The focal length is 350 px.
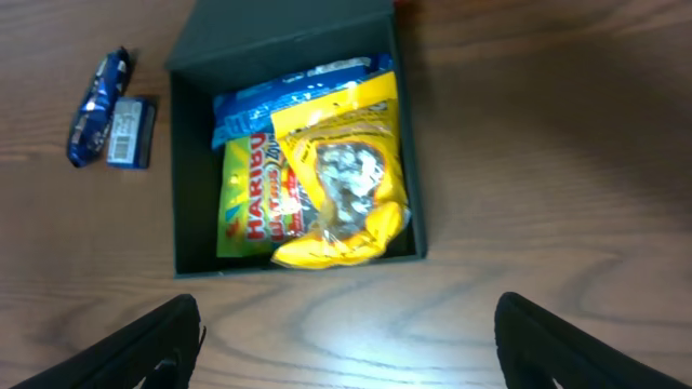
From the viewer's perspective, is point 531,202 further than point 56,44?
No

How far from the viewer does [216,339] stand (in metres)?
0.35

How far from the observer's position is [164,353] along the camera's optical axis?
78mm

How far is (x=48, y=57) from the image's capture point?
1.501 ft

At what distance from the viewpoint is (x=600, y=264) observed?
274 mm

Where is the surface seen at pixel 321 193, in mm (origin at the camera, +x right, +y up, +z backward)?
(-17, -1, -280)

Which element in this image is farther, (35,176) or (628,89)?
(35,176)

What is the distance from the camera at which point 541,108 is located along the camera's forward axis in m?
0.30

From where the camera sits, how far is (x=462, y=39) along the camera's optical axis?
0.32m

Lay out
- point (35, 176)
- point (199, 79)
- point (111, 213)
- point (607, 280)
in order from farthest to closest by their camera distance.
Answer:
point (35, 176)
point (111, 213)
point (199, 79)
point (607, 280)

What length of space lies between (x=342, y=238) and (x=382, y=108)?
111mm

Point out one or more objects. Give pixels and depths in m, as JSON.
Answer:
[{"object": "Haribo bag", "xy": [248, 211], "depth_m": 0.343}, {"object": "container", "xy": [194, 162], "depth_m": 0.320}]

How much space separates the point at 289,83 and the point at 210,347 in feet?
0.88

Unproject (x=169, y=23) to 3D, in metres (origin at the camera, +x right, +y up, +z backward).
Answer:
(-0.206, 0.201, -0.413)

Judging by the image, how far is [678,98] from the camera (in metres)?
0.27

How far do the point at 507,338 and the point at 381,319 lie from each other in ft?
0.78

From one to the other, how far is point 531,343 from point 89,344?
1.543ft

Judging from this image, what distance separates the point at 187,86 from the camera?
318 millimetres
